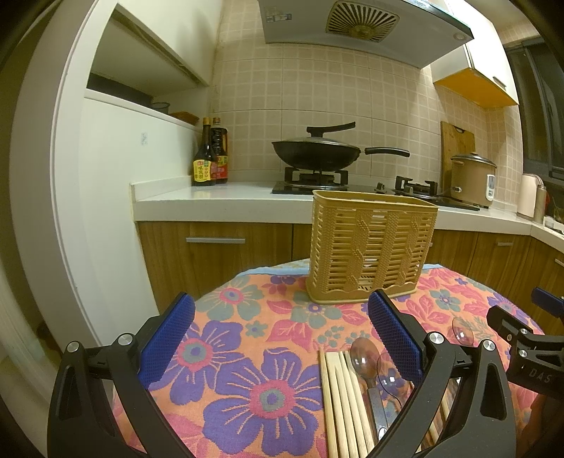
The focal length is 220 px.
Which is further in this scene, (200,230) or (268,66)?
(268,66)

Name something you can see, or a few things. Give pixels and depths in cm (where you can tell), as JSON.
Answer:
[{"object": "black wok", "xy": [317, 151], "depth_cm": 61.0}, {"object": "kitchen counter", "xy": [219, 197], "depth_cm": 45.6}, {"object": "tan slatted utensil basket", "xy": [372, 249], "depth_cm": 26.3}, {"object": "floral cloth", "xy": [246, 352], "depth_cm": 19.8}, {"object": "rice cooker", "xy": [473, 178]}]

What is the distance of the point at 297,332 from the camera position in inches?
9.11

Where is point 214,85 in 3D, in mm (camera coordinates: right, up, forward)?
(-338, 743, 863)

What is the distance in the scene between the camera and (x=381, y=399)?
0.136 meters

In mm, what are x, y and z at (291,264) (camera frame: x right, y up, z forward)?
(18, -57, 398)

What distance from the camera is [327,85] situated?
866mm

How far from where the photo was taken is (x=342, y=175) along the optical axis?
73.8 cm

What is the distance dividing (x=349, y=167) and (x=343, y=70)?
0.528 metres

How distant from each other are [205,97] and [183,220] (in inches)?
30.20

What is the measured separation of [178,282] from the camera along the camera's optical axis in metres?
0.524

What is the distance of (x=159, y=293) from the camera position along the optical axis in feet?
1.772

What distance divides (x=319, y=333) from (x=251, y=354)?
83 mm

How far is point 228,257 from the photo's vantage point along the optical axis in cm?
49.4

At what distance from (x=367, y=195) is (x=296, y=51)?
3.267ft

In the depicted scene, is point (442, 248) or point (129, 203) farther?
point (442, 248)

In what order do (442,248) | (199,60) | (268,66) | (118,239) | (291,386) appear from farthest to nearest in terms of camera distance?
(268,66) → (199,60) → (442,248) → (118,239) → (291,386)

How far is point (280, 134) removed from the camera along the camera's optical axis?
0.947 meters
